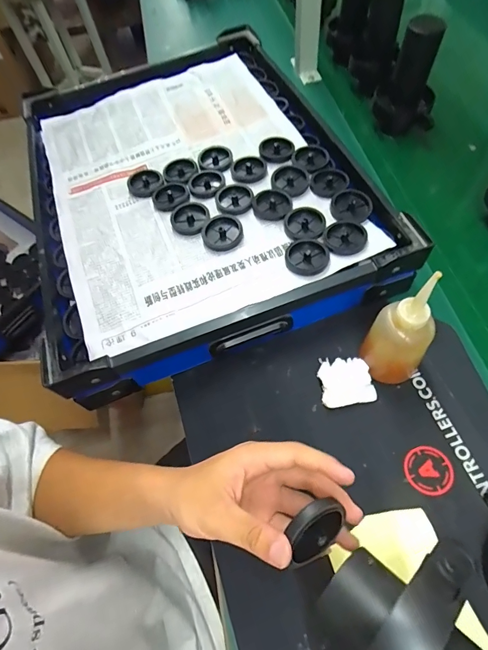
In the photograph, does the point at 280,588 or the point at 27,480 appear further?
the point at 280,588

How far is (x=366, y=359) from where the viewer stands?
0.44m

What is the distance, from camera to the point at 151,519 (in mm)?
321

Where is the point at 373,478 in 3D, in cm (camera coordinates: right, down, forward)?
(13.5, 16.0, 39.8)

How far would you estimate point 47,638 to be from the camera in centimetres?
23.9

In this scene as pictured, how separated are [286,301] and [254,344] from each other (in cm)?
8.6

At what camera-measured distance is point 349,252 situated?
0.48 m

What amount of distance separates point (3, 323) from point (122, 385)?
0.78 meters

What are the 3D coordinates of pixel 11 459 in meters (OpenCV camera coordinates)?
(-0.217, 0.126, 0.357)

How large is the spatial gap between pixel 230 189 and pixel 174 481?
41.7 centimetres

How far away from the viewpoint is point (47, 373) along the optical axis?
16.23 inches

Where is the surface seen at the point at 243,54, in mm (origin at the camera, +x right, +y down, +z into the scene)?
(-1, -568, 799)

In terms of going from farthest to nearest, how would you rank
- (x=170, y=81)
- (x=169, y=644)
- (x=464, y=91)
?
(x=464, y=91) > (x=170, y=81) > (x=169, y=644)

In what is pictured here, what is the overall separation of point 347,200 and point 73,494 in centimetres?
47.5

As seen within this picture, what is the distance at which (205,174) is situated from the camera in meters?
0.59

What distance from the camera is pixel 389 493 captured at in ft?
1.27

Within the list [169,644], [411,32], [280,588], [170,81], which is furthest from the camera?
[170,81]

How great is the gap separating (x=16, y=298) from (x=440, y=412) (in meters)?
1.14

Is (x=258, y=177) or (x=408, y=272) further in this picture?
(x=258, y=177)

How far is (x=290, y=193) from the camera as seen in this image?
56.1 cm

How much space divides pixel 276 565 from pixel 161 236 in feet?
1.43

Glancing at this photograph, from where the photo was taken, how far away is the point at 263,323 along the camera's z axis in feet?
1.48
